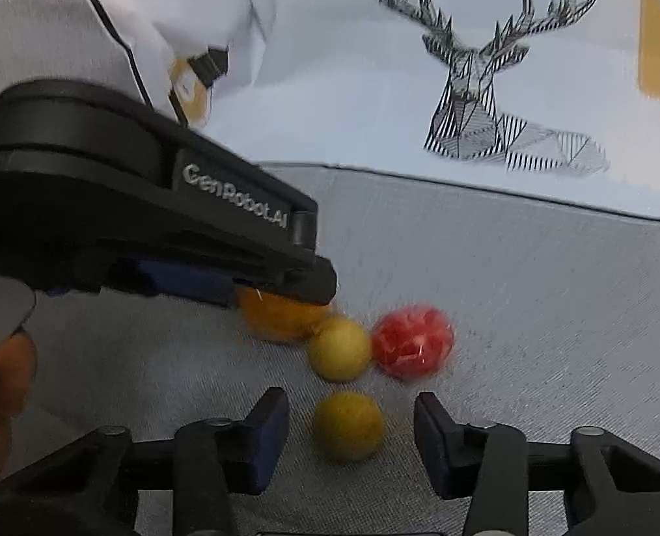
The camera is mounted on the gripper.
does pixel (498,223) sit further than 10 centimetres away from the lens yes
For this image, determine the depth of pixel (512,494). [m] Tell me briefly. Relative to the camera, pixel (512,494) sits at a depth of 0.067 metres.
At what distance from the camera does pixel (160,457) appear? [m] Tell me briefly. The distance from the camera to pixel (160,457) is 0.086 metres.
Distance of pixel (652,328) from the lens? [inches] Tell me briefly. Pixel (652,328) has a depth from the camera of 7.5 inches.
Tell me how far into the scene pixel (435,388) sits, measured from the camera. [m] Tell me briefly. The distance from the camera to pixel (435,388) is 0.193 metres.
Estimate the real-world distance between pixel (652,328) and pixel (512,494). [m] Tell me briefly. Pixel (652,328) and pixel (512,494) sit about 0.174 metres from each other.
